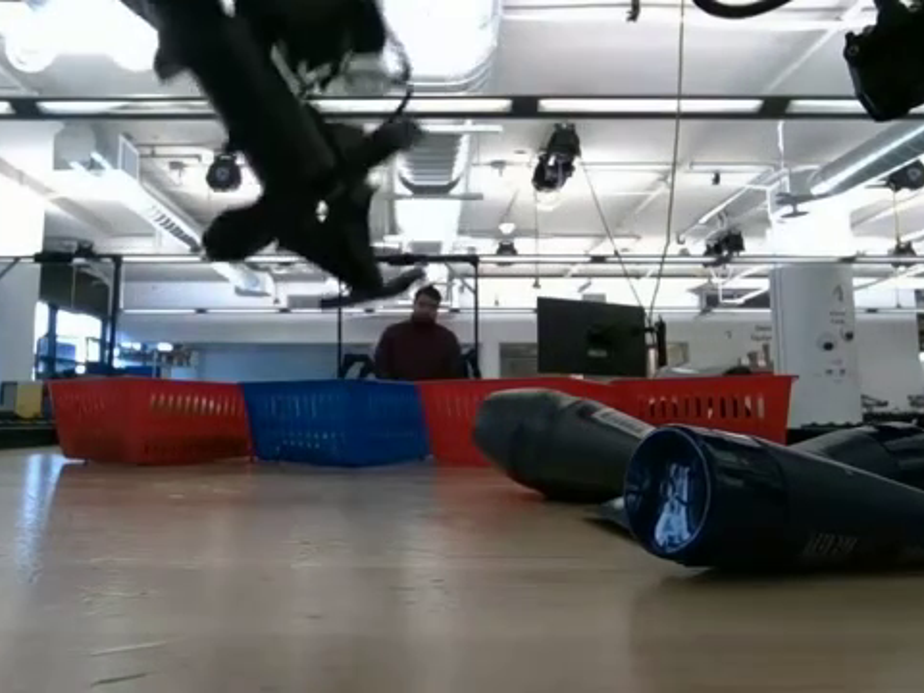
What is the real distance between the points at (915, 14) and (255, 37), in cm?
35.9
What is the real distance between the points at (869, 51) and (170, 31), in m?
0.395
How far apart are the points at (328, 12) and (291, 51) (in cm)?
3.5
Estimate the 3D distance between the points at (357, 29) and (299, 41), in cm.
4.0
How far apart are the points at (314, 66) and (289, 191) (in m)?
0.088
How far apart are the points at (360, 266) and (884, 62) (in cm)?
31.5
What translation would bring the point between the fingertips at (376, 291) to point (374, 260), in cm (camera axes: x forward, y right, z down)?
-0.9, -0.1, -2.2
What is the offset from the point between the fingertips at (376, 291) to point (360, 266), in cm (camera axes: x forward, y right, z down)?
-2.1, -1.0, -1.6
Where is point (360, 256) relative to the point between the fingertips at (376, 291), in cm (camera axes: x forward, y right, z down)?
-2.4, -0.9, -2.2
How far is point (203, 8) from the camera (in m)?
0.431
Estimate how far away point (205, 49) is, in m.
0.401
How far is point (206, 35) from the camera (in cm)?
39.8
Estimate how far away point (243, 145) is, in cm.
42.3
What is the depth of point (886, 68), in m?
0.314
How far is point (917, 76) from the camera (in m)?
0.317
